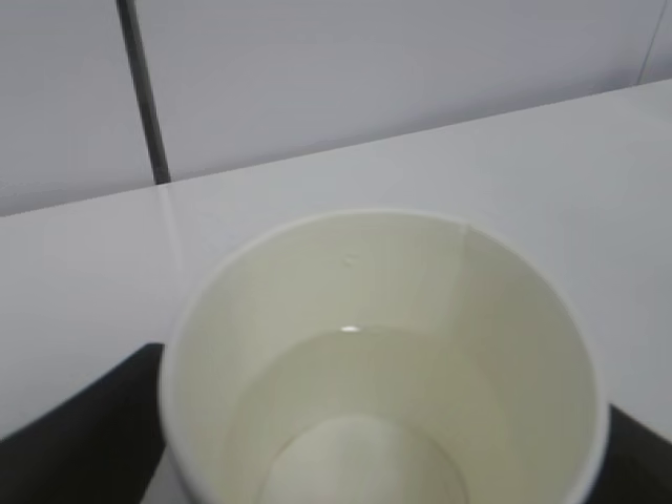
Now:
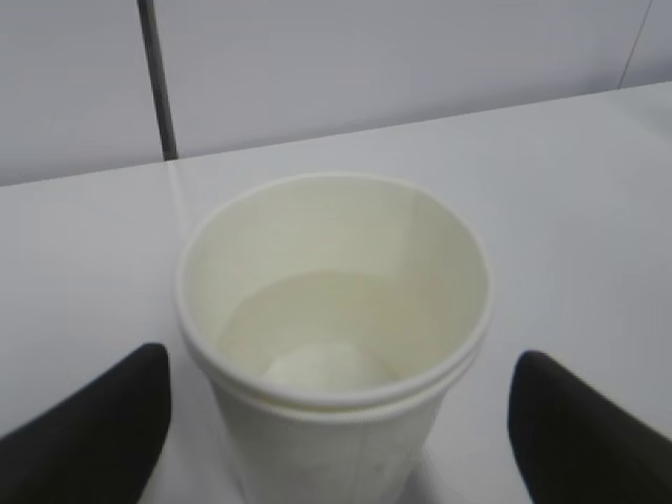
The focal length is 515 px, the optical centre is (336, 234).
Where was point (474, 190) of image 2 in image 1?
[500, 201]
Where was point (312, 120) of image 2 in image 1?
[315, 130]
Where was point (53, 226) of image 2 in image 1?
[28, 264]
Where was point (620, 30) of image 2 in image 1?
[638, 21]
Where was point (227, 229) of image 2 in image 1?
[233, 286]
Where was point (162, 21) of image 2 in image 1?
[145, 27]
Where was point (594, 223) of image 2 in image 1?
[639, 234]
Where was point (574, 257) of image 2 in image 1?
[624, 276]
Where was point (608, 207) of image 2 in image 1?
[651, 215]
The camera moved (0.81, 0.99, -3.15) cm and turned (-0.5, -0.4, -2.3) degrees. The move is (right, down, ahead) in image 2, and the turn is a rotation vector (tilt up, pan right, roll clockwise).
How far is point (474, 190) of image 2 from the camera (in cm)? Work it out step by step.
Match in image 1: (500, 201)
Lens distortion: small
With the camera's turn undone = (500, 201) rotated by (0.5, 0.4, 2.3) degrees = (505, 203)
Disparity in x = 505 - 474 = 31 px
Pixels from centre = 505 - 336 = 169 px
Depth = (focal length × move right - pixels from centre × move ahead) / disparity = (515 × 0.81 - 169 × (-3.15)) / 31 = (417.15 - (-532.35)) / 31 = 949.5 / 31 = 30.6 cm
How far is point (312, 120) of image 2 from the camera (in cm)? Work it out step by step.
Match in image 1: (315, 130)
Lens distortion: small
With the camera's turn undone = (315, 130) rotated by (0.5, 0.4, 2.3) degrees = (323, 125)
Disparity in x = 323 - 312 = 11 px
Pixels from centre = 323 - 336 = -13 px
Depth = (focal length × move right - pixels from centre × move ahead) / disparity = (515 × 0.81 - (-13) × (-3.15)) / 11 = (417.15 - 40.95) / 11 = 376.2 / 11 = 34.2 cm
